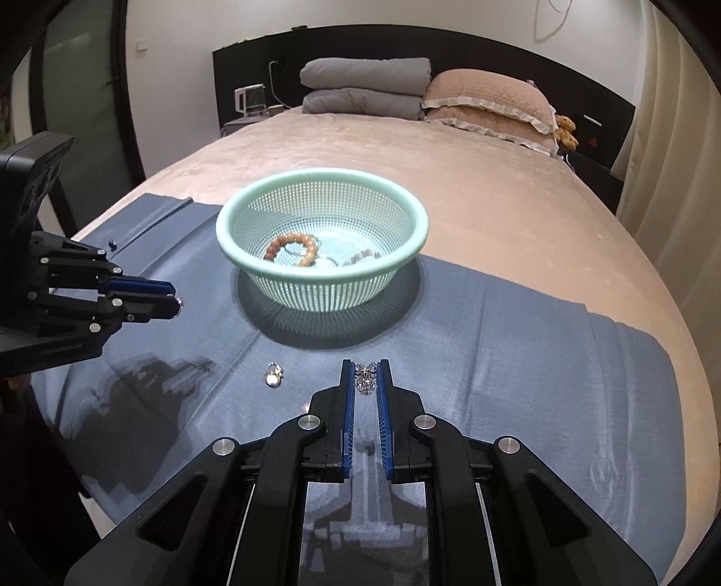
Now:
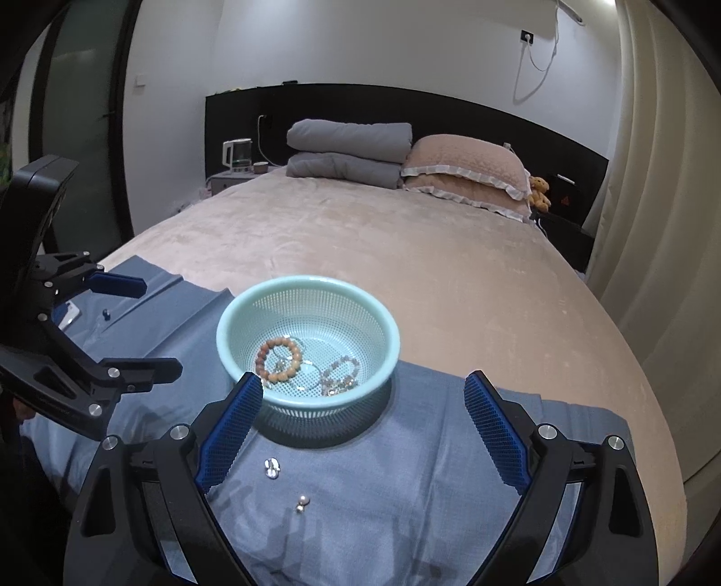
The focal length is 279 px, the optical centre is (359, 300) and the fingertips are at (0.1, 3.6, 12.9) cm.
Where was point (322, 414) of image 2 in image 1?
[338, 291]
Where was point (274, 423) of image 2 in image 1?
[281, 321]
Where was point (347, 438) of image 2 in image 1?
[368, 336]
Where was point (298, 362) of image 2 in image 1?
[312, 255]
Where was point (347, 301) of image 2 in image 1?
[366, 192]
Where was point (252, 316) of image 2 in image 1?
[260, 213]
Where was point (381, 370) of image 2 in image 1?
[407, 243]
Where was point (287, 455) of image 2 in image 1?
[293, 357]
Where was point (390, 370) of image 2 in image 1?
[417, 244]
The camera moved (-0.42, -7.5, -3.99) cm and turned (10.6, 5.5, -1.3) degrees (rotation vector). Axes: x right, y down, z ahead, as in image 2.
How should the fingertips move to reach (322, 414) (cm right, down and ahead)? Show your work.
In image 1: (338, 291)
Lens distortion: too large to triangulate
Depth ≈ 27.6 cm
Right of the camera ≈ -3.9 cm
Down from the camera ≈ 12.1 cm
Offset = (right, down, depth) - fingertips = (-3.9, 12.1, 27.6) - (0.1, 3.6, 12.9) = (-4.0, 8.5, 14.7) cm
Between the fingers? no
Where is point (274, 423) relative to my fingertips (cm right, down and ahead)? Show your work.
In image 1: (281, 321)
Lens distortion: too large to triangulate
Depth ≈ 28.3 cm
Right of the camera ≈ -9.6 cm
Down from the camera ≈ 14.0 cm
Offset = (right, down, depth) - fingertips = (-9.6, 14.0, 28.3) - (0.1, 3.6, 12.9) = (-9.7, 10.4, 15.4) cm
Between the fingers? no
